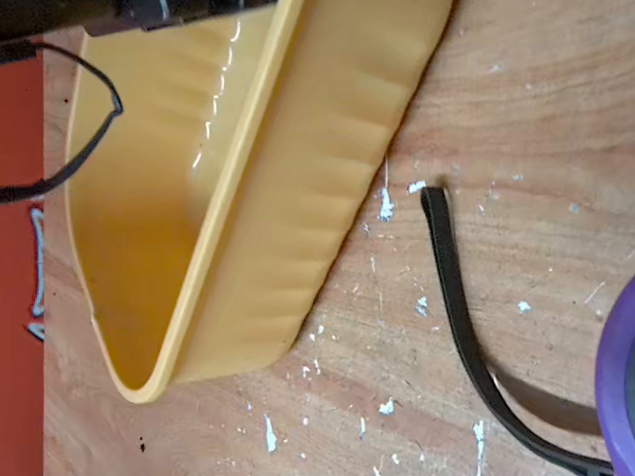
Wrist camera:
[INFO] the point at (362,280) depth (from camera) (centimeters): 26.1
[INFO] the point at (386,314) depth (from camera) (centimeters): 24.5
[INFO] the point at (328,55) depth (from camera) (centimeters): 20.6
